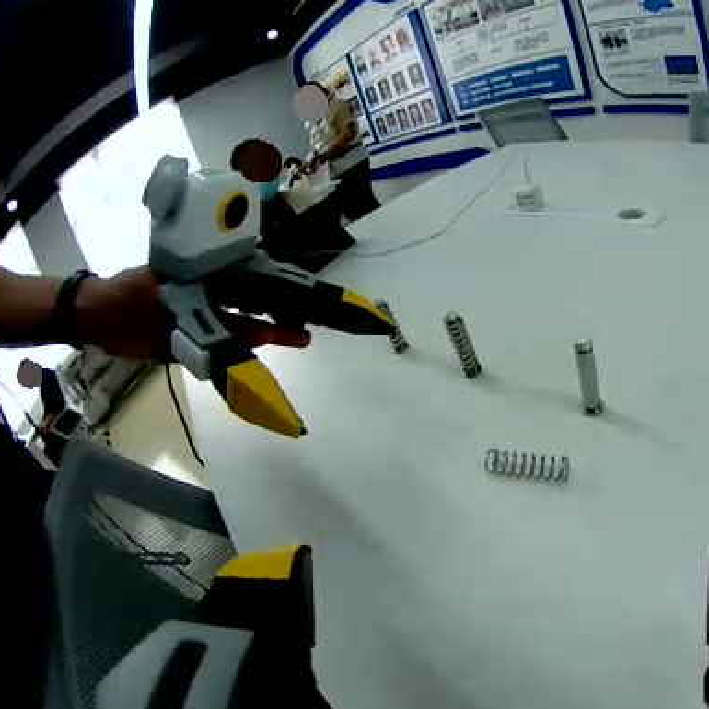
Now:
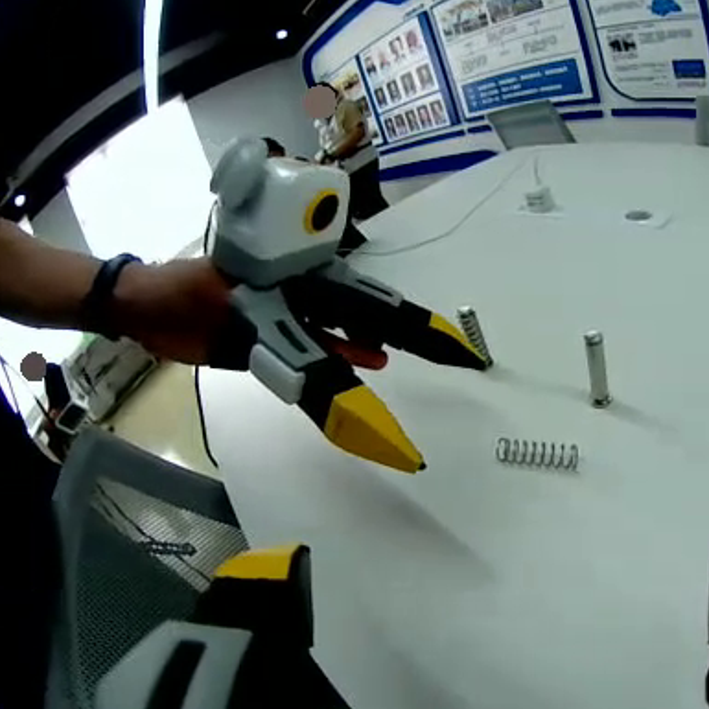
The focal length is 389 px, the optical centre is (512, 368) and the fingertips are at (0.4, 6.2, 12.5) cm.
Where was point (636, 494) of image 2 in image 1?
[628, 505]
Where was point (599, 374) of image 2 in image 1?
[590, 382]
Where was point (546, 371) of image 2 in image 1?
[535, 376]
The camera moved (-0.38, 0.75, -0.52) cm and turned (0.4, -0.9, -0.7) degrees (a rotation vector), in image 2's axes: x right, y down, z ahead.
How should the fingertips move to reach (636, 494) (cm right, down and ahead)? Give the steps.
Match in image 1: (628, 505)
Lens distortion: too large to triangulate
Depth by eye ≈ 21.1 cm
Right of the camera ≈ 7.3 cm
Down from the camera ≈ 7.4 cm
Offset = (right, down, depth) - fingertips = (7.3, 7.4, 21.1) - (0.4, 6.2, 12.5) = (6.9, 1.2, 8.6) cm
Would closing now pinch that exact spot? no
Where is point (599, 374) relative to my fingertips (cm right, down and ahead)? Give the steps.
Match in image 1: (590, 382)
Lens distortion: small
Without the rotation = (590, 382) rotated by (-0.4, 0.9, 0.7) degrees = (596, 386)
Disparity in y = 386 - 374 = 12 px
Pixels from centre = 386 - 368 = 18 px
Depth = (focal length × move down - pixels from centre × move ahead) / disparity = (389 × 0.75 - 18 × (-0.52)) / 12 = (291.75 - (-9.36)) / 12 = 301.11 / 12 = 25.1 cm
Right of the camera = (x - centre x) × depth / focal length = (599 - 512) × 25.1 / 389 = 5.6 cm
Down from the camera = (y - centre y) × depth / focal length = (374 - 368) × 25.1 / 389 = 0.4 cm
Offset = (right, down, depth) - fingertips = (5.6, 0.4, 25.1) - (0.4, 6.2, 12.5) = (5.2, -5.8, 12.6) cm
Would closing now pinch that exact spot? no
